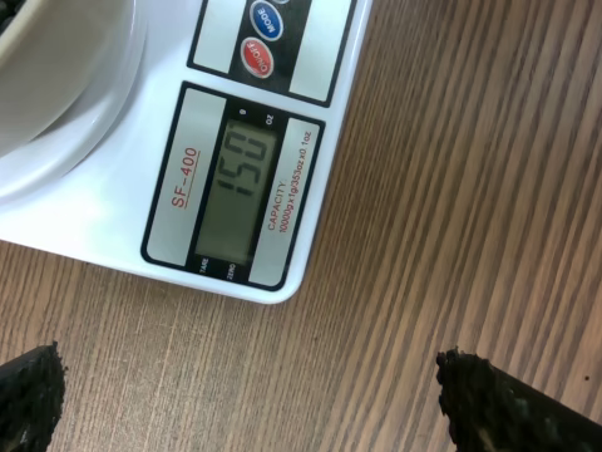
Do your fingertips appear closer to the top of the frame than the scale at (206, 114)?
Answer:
no
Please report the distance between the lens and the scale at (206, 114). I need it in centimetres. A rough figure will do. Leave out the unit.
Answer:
15
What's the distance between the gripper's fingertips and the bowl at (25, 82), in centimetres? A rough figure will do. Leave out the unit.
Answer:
8
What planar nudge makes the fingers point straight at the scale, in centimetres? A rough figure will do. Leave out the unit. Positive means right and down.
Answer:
(-2, -4)
